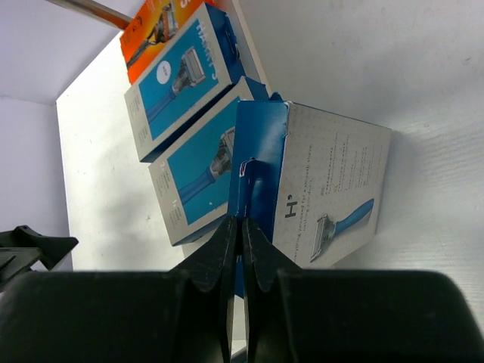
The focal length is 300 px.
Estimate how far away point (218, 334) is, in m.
0.069
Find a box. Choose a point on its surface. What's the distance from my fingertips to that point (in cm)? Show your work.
Where the fingertips would meet: at (234, 218), depth ≈ 14.9 cm
Box: at (197, 67), depth ≈ 33.6 cm
Forward = object depth - fingertip depth = 33.6 - 14.9 = 18.7 cm
Right of the fingertips ≈ -4.5 cm
Down from the fingertips ≈ -14.6 cm
Straight-line distance = √(forward² + right² + down²) = √(18.7² + (-4.5)² + (-14.6)²) = 24.1 cm
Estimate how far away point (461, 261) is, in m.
0.257
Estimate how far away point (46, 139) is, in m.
0.871
